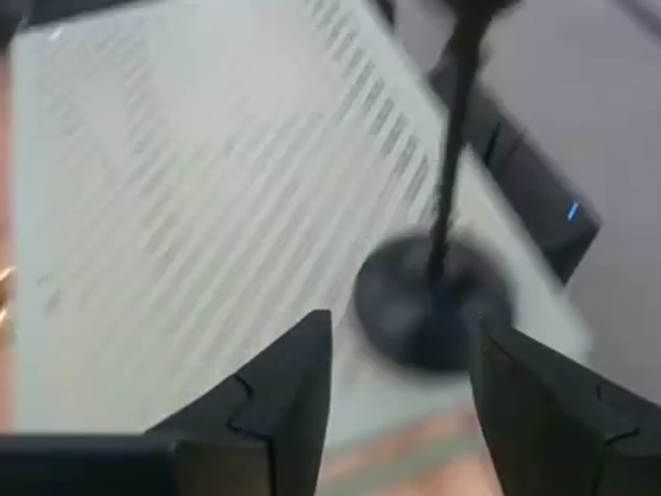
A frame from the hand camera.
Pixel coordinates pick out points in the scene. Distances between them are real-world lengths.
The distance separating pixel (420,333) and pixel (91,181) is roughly 8 in.
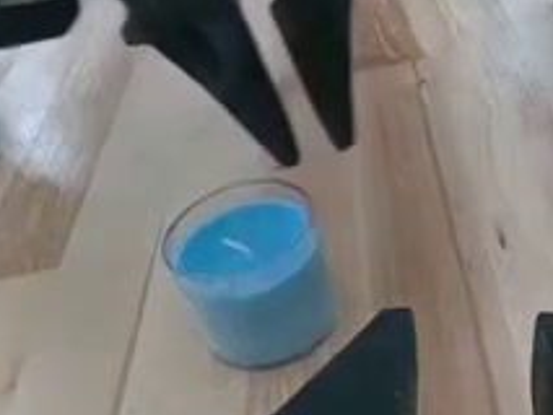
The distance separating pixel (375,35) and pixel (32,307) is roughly 9 in.
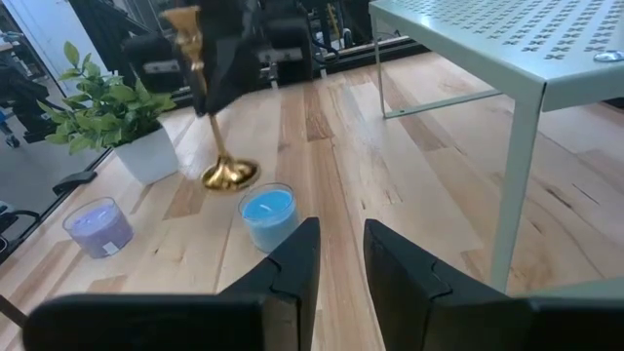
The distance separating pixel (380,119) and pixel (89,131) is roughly 14 in.
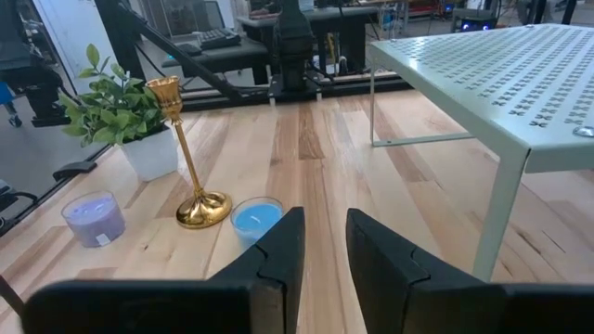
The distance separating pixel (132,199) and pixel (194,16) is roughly 153 in.
